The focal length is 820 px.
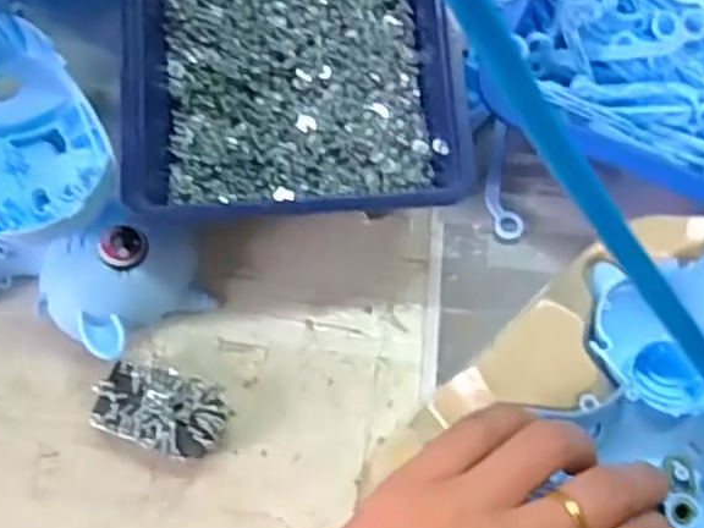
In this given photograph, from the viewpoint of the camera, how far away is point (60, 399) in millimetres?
361

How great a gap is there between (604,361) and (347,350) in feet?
0.363

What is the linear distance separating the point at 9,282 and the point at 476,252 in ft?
0.697

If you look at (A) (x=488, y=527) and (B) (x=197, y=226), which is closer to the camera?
(A) (x=488, y=527)

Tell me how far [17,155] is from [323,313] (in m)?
0.152

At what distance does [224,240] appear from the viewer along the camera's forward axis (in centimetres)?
36.9

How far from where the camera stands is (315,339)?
14.44 inches

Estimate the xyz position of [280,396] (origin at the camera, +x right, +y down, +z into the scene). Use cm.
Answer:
(-3.1, 5.7, 35.9)

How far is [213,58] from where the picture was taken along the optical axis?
0.377 m

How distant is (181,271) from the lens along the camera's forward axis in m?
0.362

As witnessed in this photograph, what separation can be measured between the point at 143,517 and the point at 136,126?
16.0cm

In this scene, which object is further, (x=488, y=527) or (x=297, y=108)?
(x=297, y=108)

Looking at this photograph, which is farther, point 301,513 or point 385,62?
point 385,62

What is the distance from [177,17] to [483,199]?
0.540 feet

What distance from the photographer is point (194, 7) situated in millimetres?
376

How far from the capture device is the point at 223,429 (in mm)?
352

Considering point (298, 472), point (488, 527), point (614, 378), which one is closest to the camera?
point (488, 527)

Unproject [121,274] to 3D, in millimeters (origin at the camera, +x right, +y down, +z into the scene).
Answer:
(-97, 4, 349)

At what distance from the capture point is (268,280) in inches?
14.74

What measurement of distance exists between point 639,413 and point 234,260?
183 mm

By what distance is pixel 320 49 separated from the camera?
38.2 cm

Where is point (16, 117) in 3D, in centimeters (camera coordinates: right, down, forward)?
(-15.0, -6.6, 37.1)

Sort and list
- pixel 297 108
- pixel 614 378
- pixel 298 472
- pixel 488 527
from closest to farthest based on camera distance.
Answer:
pixel 488 527
pixel 614 378
pixel 298 472
pixel 297 108
